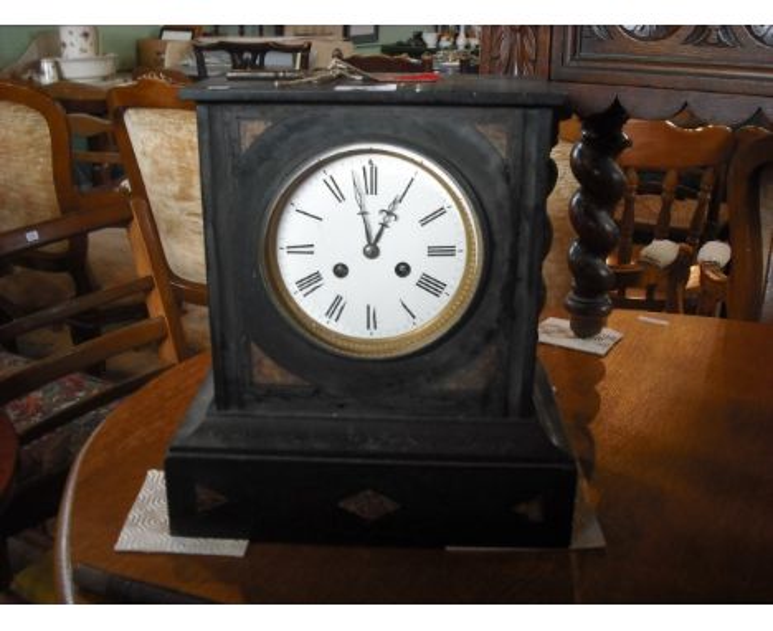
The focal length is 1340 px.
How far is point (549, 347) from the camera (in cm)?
118.5
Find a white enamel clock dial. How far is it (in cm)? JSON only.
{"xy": [372, 251], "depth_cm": 85.4}
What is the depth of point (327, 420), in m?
0.883
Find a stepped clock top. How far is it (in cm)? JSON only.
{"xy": [385, 91], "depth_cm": 81.5}
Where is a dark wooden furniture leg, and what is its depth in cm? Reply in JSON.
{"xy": [595, 218], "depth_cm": 117.2}
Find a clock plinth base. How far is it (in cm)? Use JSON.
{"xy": [374, 479], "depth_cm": 87.5}
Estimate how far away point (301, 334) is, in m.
0.873
